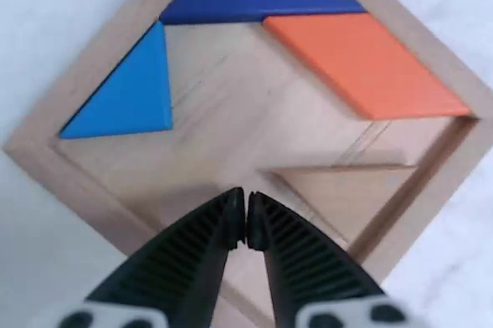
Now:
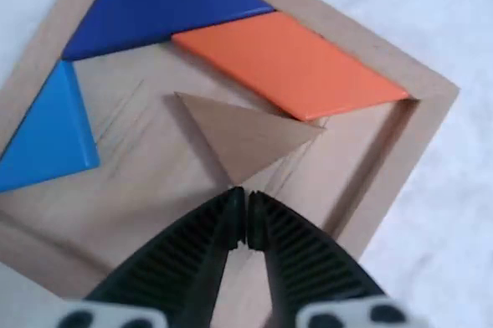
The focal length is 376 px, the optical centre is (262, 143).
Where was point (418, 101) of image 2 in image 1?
[478, 120]
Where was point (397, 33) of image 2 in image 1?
[465, 54]
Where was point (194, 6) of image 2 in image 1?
out of view
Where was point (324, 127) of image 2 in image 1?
[384, 131]
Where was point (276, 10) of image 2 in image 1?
[366, 12]
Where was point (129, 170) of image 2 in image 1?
[199, 138]
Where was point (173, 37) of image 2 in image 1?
[267, 19]
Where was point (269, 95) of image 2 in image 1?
[345, 90]
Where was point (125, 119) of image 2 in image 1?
[205, 89]
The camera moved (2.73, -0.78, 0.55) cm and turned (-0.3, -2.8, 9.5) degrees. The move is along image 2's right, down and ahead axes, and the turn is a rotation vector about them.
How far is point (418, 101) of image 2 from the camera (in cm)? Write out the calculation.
Match in image 1: (478, 120)
Lens distortion: small
With the camera's turn undone = (478, 120) rotated by (0.3, 2.8, -9.5) degrees = (496, 79)
Parallax in x = 496 - 418 = 78 px
Pixels from centre = 496 - 262 = 234 px
Depth = (focal length * move right - pixels from centre * move ahead) / parallax = (376 * 2.73 - 234 * 0.55) / 78 = (1026.48 - 128.7) / 78 = 897.78 / 78 = 11.5 cm
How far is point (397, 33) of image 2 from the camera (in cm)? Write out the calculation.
Match in image 1: (465, 54)
Lens distortion: small
With the camera's turn undone = (465, 54) rotated by (0.3, 2.8, -9.5) degrees = (471, 15)
Parallax in x = 471 - 397 = 74 px
Pixels from centre = 471 - 262 = 209 px
Depth = (focal length * move right - pixels from centre * move ahead) / parallax = (376 * 2.73 - 209 * 0.55) / 74 = (1026.48 - 114.95) / 74 = 911.53 / 74 = 12.3 cm
